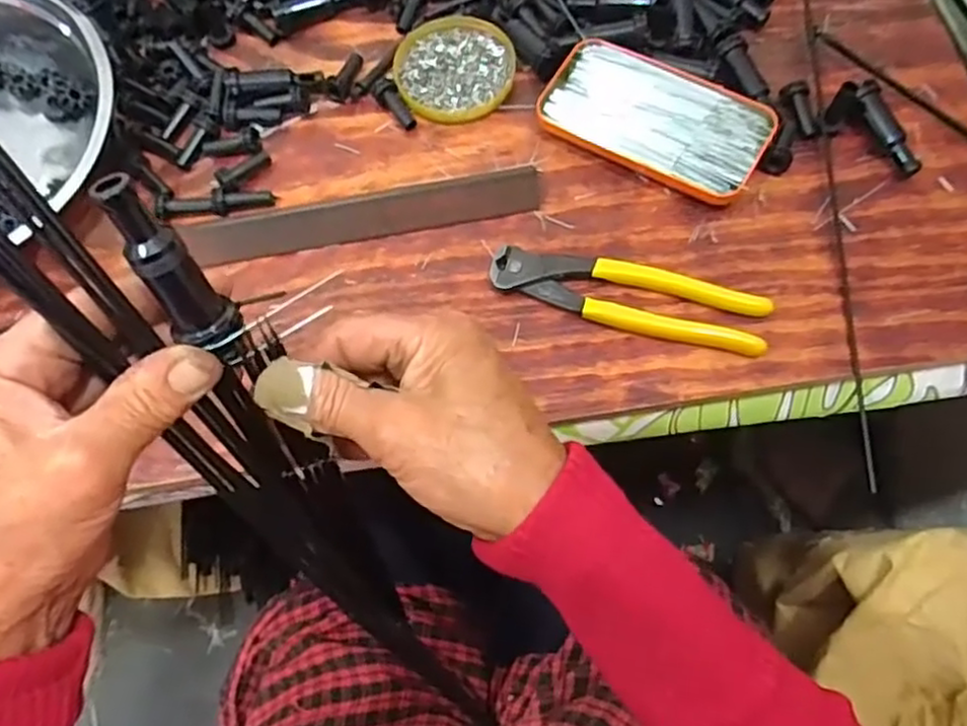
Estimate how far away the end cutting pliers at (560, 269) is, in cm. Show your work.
Edges: (488, 277), (765, 340)
Real span parallel to the image plane ≈ 17.2 cm
Span in pixels = √((765 - 488)² + (340 - 277)²) = 284 px
Focal length ≈ 710 px
Distance = focal length × real span / span in pixels = 710 × 17.2 / 284 = 43.0 cm
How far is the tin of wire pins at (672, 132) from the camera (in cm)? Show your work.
Edges: (554, 75), (758, 164)
Real span parallel to the image plane ≈ 14.6 cm
Span in pixels = √((758 - 554)² + (164 - 75)²) = 223 px
Distance = focal length × real span / span in pixels = 710 × 14.6 / 223 = 46.5 cm
